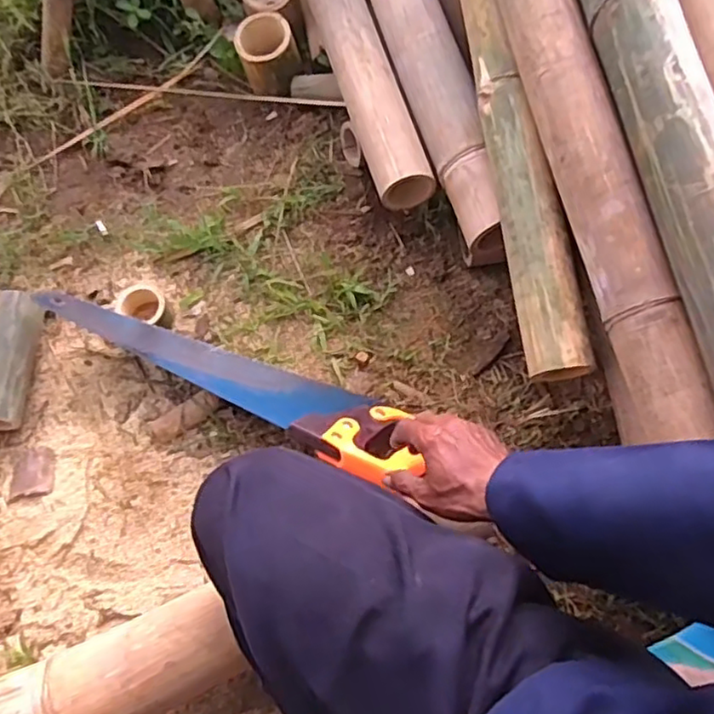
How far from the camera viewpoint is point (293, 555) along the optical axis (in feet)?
1.544

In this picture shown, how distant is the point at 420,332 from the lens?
83.5 cm

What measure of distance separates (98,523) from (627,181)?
0.657 meters

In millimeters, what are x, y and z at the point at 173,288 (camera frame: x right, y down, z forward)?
(-243, -91, 854)

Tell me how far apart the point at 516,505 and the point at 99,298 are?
2.001 ft

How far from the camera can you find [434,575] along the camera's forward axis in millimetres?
456

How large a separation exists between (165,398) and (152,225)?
0.248 meters

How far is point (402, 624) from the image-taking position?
0.438 metres

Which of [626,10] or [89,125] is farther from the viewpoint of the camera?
[89,125]

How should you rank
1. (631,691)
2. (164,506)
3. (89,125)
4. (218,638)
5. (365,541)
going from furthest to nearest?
(89,125) → (164,506) → (218,638) → (365,541) → (631,691)

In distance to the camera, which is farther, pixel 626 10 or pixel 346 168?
pixel 346 168

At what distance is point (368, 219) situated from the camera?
34.87 inches

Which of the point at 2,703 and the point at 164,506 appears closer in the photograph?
the point at 2,703

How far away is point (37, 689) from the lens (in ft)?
1.851

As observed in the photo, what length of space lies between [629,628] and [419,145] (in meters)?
0.593

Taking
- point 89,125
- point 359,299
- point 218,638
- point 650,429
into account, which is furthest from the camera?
point 89,125

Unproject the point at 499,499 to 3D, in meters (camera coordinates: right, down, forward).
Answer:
(0.110, 0.110, 0.501)

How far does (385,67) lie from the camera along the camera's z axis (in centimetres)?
81.8

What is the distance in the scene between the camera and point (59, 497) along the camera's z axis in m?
0.749

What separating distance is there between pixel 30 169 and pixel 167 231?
24.9 cm

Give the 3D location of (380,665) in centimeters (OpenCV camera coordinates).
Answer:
(1.6, 20.6, 43.6)

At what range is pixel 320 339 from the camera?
82.8 centimetres

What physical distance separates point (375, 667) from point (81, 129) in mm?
851
